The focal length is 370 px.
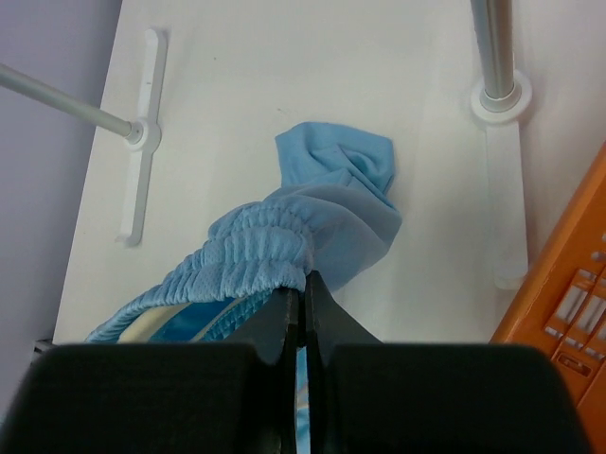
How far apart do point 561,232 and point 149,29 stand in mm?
667

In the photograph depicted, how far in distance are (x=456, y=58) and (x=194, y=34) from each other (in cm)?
41.9

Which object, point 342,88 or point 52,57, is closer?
point 342,88

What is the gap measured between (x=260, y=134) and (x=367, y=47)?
0.583 ft

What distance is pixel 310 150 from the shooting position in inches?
18.23

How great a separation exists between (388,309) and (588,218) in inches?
9.02

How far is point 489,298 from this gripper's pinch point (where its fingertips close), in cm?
28.6

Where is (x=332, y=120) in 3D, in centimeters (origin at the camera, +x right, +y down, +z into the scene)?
(3.3, -14.0, 46.7)

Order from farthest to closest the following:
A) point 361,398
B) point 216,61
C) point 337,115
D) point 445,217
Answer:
point 216,61 → point 337,115 → point 445,217 → point 361,398

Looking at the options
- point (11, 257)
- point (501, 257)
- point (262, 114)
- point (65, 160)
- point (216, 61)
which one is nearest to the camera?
point (501, 257)

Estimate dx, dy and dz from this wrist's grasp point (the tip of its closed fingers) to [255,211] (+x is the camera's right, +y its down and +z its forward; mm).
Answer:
(-20, -28, 5)

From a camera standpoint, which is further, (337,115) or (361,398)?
(337,115)

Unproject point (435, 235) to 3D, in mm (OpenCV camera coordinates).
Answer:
(137, 4, 396)

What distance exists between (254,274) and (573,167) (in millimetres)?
355

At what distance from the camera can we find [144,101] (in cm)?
60.4

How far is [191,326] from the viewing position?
14.9cm

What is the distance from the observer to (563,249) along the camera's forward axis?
0.209 metres

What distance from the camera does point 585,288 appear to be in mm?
319

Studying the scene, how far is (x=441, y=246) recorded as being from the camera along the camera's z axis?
15.39 inches

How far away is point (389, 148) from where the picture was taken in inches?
16.65

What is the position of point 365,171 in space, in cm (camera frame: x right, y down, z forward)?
(6.8, -6.8, 42.7)

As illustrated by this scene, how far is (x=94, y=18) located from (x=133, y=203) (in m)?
0.398

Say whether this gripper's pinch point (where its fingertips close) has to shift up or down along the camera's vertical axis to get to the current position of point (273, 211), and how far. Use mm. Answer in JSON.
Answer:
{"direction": "up", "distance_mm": 27}

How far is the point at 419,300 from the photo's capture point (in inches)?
15.50

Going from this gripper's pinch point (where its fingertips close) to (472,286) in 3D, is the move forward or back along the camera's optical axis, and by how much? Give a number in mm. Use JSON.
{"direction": "forward", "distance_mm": 224}

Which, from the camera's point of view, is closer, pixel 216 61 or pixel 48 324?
pixel 216 61

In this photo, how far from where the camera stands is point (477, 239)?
37.7 centimetres
